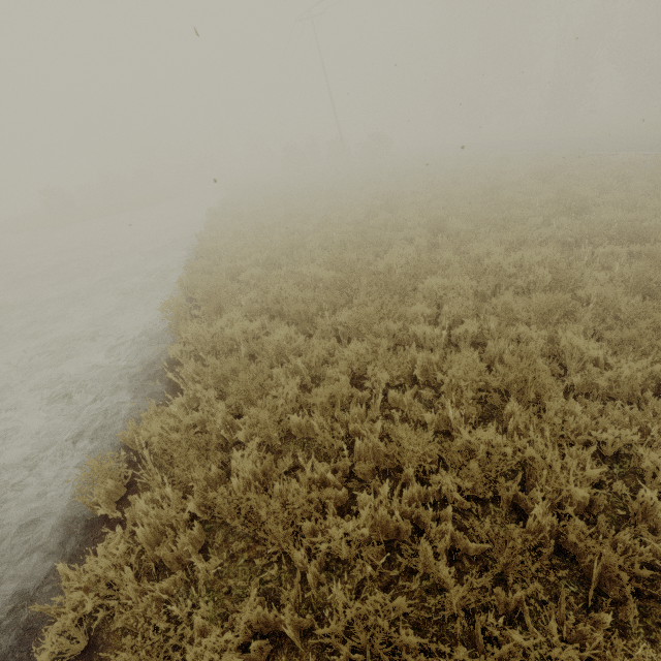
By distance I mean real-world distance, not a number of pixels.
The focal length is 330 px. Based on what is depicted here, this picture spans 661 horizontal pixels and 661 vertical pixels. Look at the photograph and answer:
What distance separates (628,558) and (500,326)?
3.04m

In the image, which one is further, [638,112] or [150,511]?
[638,112]

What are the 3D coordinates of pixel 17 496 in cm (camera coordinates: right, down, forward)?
(-386, 204, 407)

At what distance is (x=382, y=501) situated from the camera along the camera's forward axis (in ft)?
9.62

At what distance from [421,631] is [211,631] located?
1.48m

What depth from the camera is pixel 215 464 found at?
3.35m

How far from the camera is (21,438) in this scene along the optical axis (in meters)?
5.00

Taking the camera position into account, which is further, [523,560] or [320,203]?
[320,203]

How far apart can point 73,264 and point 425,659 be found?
1788cm

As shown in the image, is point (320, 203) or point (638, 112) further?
point (638, 112)

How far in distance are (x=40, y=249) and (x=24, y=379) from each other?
17.4 meters

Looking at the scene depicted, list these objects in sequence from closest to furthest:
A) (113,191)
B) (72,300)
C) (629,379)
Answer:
1. (629,379)
2. (72,300)
3. (113,191)

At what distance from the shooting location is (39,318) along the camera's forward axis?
9.39m

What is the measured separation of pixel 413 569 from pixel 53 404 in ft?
20.5

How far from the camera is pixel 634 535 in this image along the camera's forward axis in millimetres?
2562

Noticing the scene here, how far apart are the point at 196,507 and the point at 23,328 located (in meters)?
9.17

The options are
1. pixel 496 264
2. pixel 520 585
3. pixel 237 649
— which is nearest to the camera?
pixel 237 649

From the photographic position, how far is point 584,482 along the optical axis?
2.75 meters
